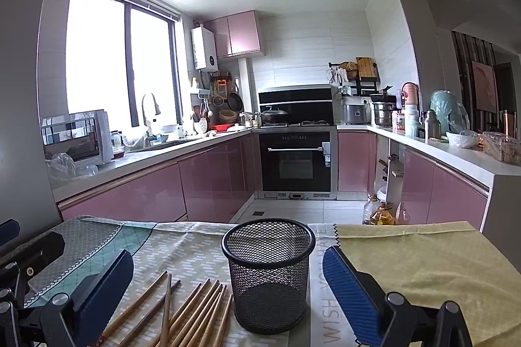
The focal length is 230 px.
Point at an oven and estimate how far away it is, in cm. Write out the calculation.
Location: (298, 160)
Endpoints: (298, 128), (298, 199)
Span in the image = 199 - 128 = 71 px
Real span ≈ 74.5 cm
Distance = focal length * real span / span in the image = 230 * 74.5 / 71 = 241.3 cm
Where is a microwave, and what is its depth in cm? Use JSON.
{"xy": [82, 134], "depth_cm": 82.7}
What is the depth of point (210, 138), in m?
1.624
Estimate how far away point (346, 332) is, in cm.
18.0
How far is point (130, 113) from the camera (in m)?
1.750
